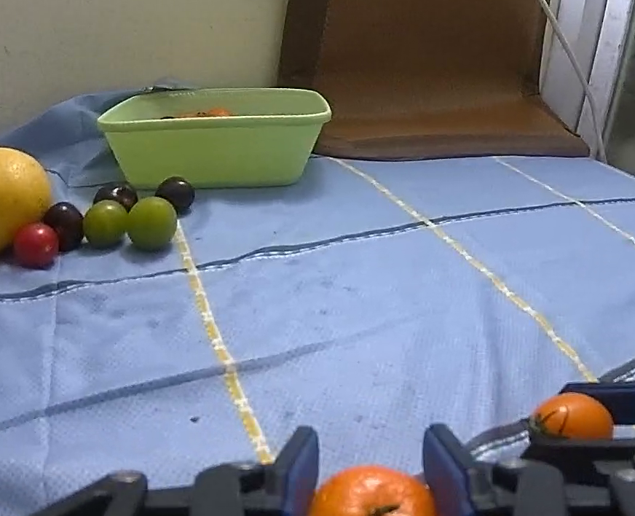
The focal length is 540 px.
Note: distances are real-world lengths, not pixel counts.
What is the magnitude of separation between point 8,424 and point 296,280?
16.4 centimetres

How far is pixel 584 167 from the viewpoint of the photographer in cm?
54.0

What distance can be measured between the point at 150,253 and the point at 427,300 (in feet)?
0.53

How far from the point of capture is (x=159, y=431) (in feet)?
0.64

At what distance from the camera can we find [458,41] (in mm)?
595

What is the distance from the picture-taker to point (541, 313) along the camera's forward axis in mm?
284

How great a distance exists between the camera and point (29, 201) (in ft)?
0.92

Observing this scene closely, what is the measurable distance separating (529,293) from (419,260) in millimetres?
69

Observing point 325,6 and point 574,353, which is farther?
point 325,6

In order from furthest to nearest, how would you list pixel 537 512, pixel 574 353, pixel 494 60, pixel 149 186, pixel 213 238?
pixel 494 60 → pixel 149 186 → pixel 213 238 → pixel 574 353 → pixel 537 512

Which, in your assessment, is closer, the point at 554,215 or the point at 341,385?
the point at 341,385

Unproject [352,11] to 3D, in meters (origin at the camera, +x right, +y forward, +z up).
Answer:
(0.030, 0.521, 0.254)

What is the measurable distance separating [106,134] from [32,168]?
89 mm

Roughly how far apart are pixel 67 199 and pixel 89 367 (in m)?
0.18

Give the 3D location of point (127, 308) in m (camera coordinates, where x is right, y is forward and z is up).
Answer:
(-0.096, 0.263, -0.024)

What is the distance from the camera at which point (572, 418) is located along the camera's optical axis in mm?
153

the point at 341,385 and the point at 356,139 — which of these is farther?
the point at 356,139

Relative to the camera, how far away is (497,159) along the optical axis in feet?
1.69

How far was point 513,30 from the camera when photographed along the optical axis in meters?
0.62

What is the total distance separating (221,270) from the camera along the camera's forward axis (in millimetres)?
298

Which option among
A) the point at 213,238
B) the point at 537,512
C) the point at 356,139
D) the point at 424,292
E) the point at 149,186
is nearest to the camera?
the point at 537,512

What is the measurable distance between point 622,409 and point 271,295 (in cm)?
17.7

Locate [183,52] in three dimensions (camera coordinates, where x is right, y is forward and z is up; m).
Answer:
(-0.133, 0.493, 0.200)
